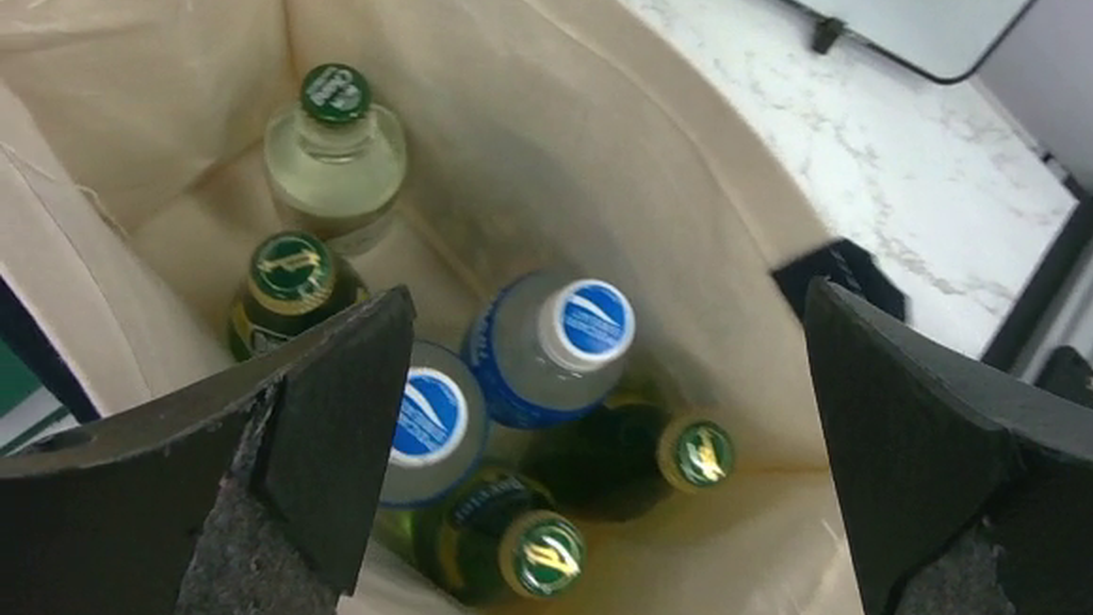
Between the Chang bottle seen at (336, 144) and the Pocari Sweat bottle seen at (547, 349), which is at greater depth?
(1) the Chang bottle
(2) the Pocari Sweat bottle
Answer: 1
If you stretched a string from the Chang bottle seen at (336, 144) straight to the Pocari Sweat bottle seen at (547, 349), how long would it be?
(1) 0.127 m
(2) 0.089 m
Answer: 1
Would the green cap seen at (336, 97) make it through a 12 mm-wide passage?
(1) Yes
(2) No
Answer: 2
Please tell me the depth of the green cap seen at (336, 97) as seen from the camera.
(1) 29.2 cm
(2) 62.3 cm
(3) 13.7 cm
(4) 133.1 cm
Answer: 1
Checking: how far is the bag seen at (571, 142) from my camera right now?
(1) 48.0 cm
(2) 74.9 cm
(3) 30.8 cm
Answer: 3
